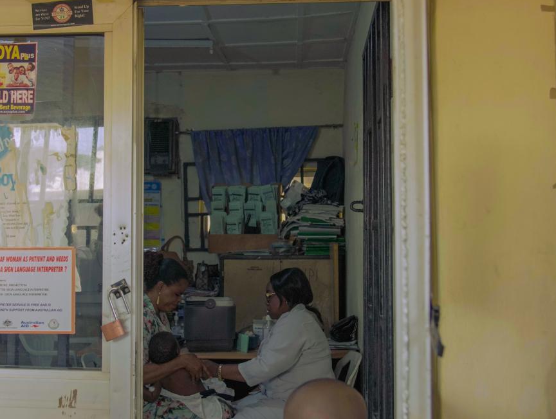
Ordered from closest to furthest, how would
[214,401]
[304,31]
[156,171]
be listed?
[214,401]
[304,31]
[156,171]

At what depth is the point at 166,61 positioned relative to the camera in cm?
665

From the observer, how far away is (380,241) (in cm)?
322

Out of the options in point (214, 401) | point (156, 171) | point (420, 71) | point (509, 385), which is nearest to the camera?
point (420, 71)

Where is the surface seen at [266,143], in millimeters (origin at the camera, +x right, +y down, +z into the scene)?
(-132, -704, 7082)

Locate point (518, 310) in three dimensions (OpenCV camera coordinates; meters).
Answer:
(0.69, 0.29, 2.02)

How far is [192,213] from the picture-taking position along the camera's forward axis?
7.20 metres

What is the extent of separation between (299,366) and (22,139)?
2.18 m

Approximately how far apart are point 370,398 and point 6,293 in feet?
7.46

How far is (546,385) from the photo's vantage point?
6.60ft

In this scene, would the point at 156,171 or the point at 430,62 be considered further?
the point at 156,171

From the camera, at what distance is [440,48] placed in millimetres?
2042

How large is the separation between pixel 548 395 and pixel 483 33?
107 cm

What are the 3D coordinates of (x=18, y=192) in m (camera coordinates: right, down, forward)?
(-0.90, -0.06, 2.25)

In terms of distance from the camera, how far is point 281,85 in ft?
23.7

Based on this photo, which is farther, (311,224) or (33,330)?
(311,224)

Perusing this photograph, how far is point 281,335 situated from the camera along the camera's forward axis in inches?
150

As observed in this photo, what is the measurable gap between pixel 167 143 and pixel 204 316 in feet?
9.78

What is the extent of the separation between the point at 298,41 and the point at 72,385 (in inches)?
174

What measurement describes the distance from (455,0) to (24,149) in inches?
58.8

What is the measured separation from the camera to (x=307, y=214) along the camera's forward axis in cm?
617

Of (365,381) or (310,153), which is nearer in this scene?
(365,381)

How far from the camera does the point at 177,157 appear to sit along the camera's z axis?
23.7ft
